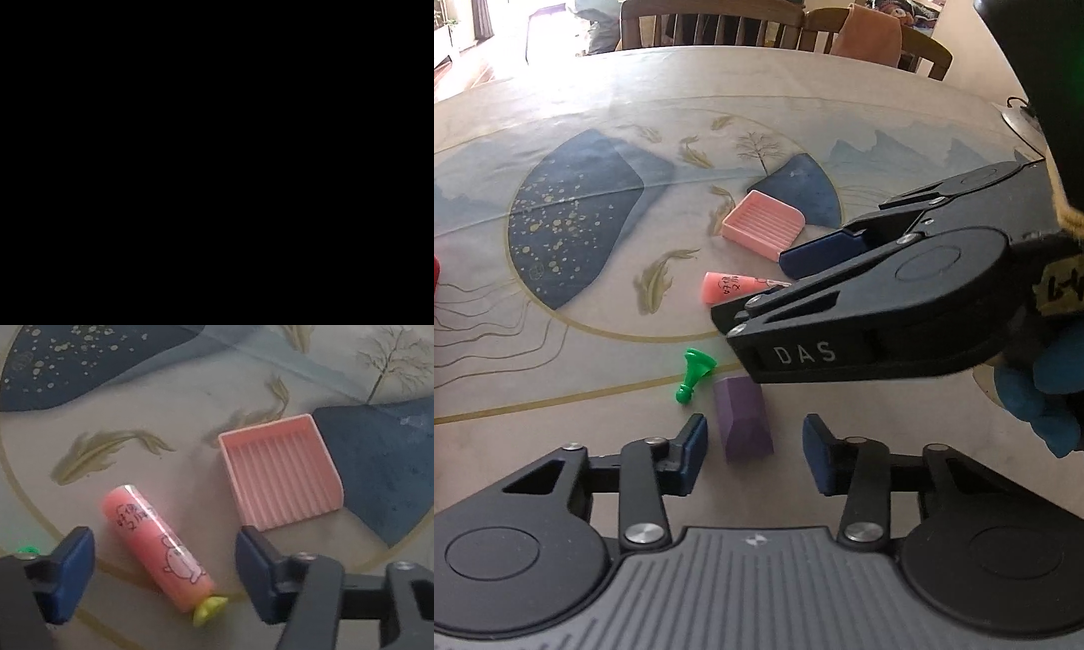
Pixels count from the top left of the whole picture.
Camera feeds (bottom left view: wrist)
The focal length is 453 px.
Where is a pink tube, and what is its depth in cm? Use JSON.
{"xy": [157, 547], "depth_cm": 15.5}
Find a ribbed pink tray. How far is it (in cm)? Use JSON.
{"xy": [279, 471], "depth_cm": 17.6}
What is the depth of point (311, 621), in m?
0.07
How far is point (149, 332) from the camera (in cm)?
23.7
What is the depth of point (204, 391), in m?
0.21
